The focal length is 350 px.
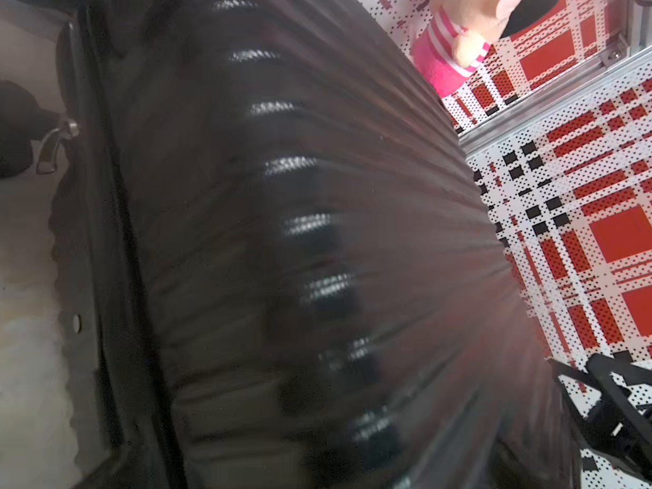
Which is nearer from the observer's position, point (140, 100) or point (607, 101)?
point (140, 100)

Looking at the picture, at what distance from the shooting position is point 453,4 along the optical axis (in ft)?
1.166

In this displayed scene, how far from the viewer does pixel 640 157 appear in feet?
1.857

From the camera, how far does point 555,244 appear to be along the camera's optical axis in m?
0.624

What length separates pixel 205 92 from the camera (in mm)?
116

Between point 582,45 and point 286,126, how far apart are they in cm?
64.2

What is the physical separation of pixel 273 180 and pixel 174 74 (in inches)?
2.11

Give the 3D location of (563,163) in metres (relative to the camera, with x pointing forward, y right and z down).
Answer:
(0.628, 0.410, -0.131)

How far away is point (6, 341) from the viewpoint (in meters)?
0.208

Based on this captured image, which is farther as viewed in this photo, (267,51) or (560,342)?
(560,342)

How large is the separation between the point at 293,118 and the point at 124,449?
0.104 meters

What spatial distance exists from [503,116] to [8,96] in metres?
0.699

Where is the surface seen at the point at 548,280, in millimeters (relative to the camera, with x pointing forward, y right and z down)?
(624, 385, 60)

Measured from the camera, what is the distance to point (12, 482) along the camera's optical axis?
0.615ft

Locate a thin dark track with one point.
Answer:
(121, 251)

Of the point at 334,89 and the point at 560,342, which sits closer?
the point at 334,89

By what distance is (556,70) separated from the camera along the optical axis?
0.595 m

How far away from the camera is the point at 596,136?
603mm
